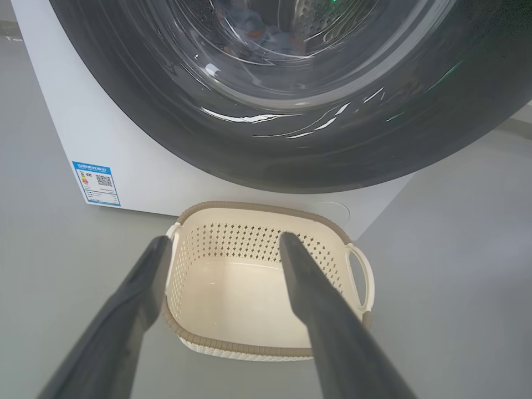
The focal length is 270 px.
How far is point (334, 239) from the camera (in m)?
0.429
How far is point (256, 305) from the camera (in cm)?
46.1
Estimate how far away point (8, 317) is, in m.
0.392
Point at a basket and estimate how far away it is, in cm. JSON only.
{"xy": [227, 312], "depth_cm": 44.6}
